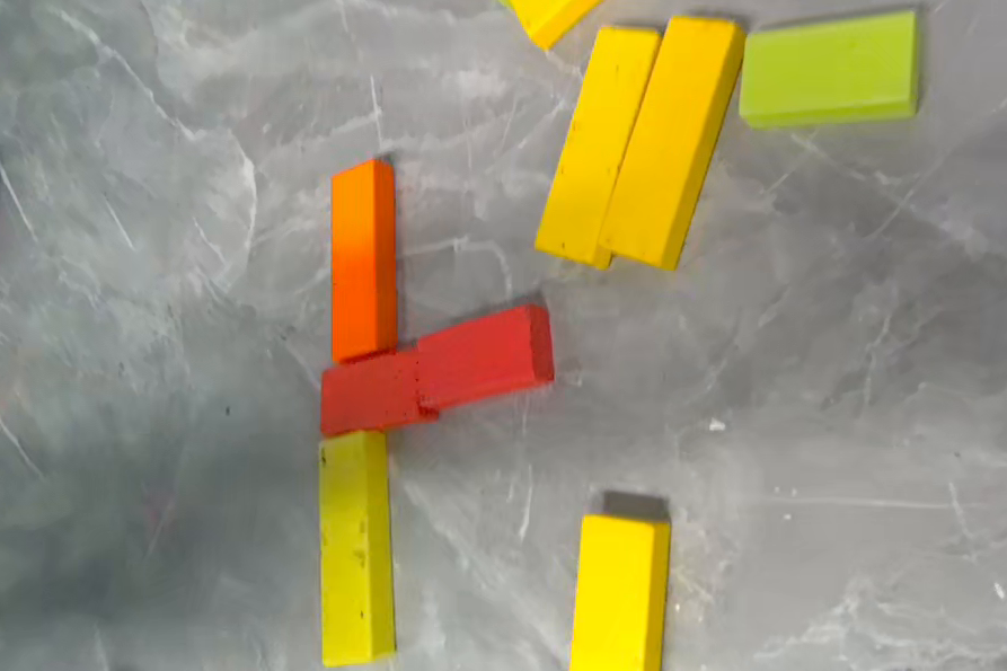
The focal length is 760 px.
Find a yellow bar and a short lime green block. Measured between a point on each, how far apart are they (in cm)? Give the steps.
Yellow bar: pixel (699, 50), depth ≈ 28.8 cm
Short lime green block: pixel (842, 69), depth ≈ 26.1 cm
Gap across the image ≈ 4.8 cm
Depth gap = 28.8 - 26.1 = 2.7 cm
Distance = √(gap across the image² + depth gap²) = √(4.8² + 2.7²) = 5.5 cm
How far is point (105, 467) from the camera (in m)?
0.449
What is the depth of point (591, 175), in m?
0.301
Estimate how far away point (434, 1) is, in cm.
38.4
